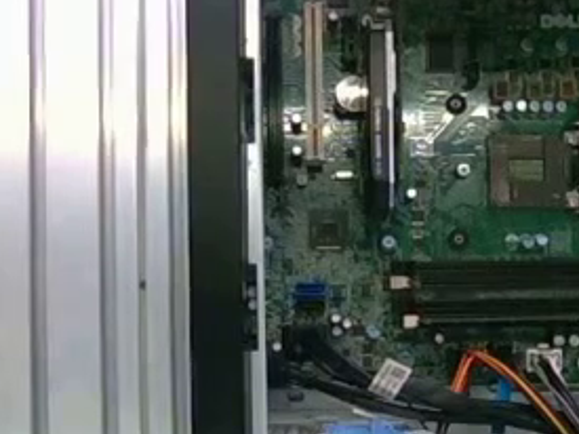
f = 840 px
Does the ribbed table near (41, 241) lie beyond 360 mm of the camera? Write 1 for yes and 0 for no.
1
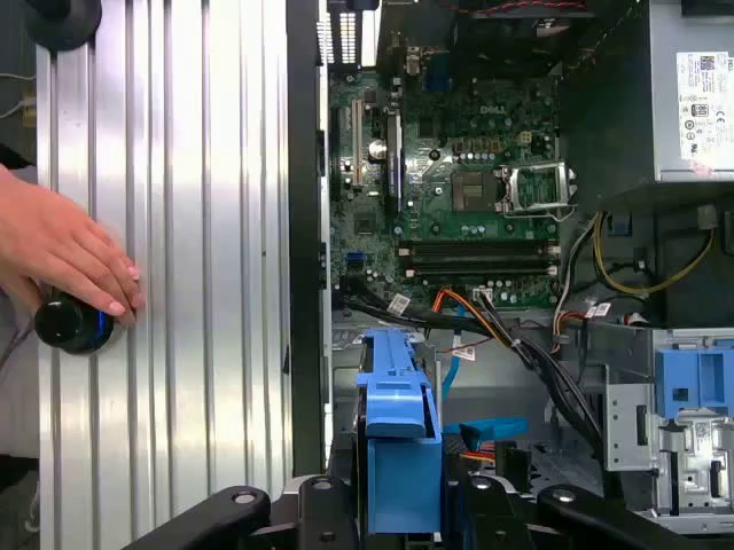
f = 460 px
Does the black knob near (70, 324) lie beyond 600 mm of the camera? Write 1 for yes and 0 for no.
0
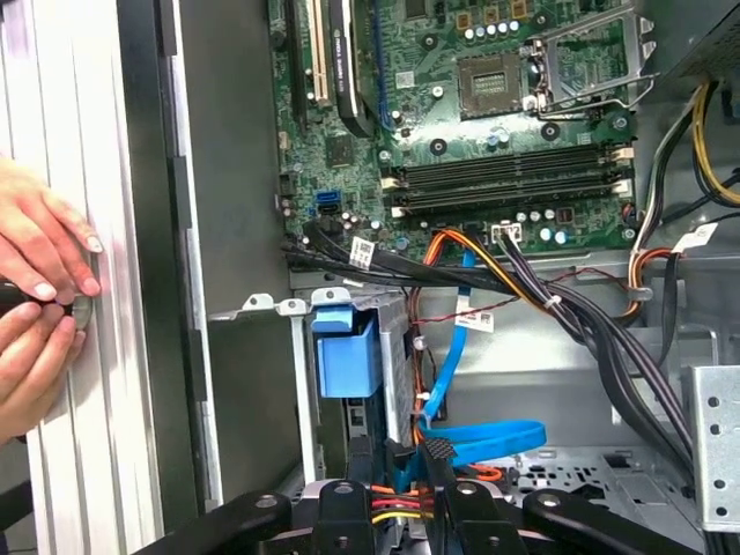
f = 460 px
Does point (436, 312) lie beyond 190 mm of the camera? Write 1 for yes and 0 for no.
1
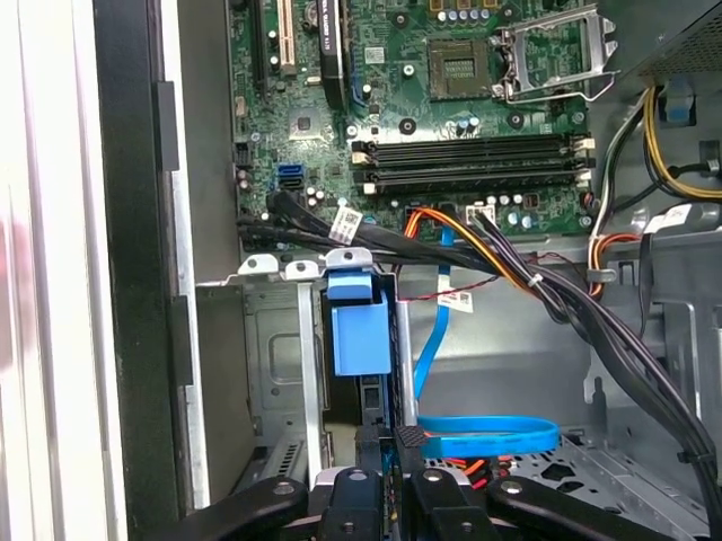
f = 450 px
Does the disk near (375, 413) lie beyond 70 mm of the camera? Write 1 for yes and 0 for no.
1
